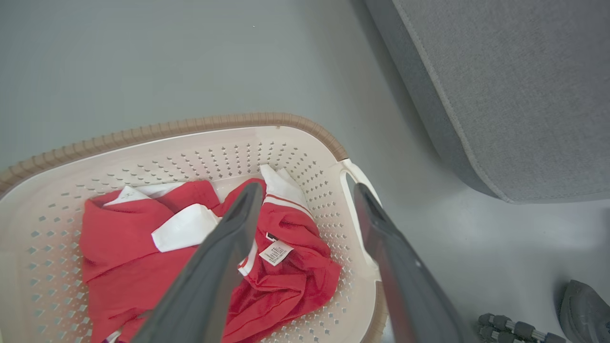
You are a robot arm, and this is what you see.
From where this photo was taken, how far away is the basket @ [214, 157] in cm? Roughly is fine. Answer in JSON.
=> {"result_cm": 27}
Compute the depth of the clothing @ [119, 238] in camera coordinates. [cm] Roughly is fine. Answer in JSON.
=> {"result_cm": 23}
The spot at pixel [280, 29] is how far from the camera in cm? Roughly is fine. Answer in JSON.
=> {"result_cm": 40}
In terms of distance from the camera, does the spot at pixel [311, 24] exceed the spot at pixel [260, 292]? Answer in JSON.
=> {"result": true}
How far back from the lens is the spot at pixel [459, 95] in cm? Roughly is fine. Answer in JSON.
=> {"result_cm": 30}
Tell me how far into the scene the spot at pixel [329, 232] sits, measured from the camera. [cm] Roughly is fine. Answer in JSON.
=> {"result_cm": 28}
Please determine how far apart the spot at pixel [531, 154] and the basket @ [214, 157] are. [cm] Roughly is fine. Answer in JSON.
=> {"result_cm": 37}
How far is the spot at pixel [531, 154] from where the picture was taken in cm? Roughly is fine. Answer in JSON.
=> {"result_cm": 26}
